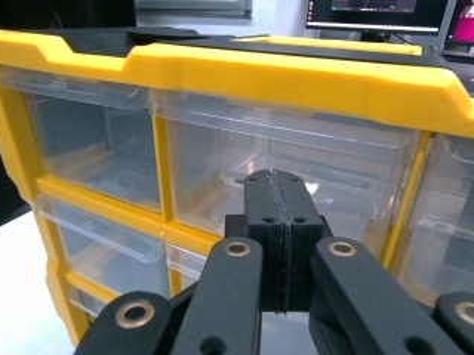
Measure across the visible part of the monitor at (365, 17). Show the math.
Real span ≈ 56.7 cm
Edge pixels: (307, 17), (442, 17)
Span in pixels = 442 - 307 = 135 px
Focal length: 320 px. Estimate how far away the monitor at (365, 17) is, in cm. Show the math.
Depth = focal length * real span / span in pixels = 320 * 56.7 / 135 = 134.4 cm
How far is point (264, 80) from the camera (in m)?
0.125
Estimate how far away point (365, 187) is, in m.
0.134
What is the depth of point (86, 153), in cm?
21.3
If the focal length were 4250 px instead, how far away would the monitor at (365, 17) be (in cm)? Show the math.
Depth = focal length * real span / span in pixels = 4250 * 56.7 / 135 = 1785.0 cm
